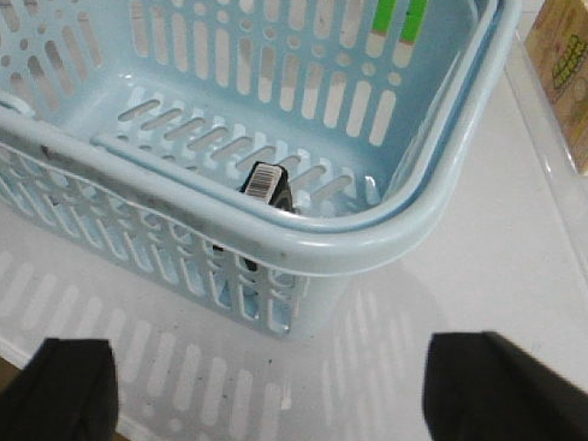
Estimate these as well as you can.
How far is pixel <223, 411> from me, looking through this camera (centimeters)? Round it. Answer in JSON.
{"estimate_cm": 37}
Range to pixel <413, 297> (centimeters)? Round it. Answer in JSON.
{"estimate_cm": 42}
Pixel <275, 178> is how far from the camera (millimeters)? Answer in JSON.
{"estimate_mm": 384}
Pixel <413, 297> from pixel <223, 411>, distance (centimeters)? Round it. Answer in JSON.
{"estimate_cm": 15}
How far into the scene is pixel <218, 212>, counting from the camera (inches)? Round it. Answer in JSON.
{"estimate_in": 9}
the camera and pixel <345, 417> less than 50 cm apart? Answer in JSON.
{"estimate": true}
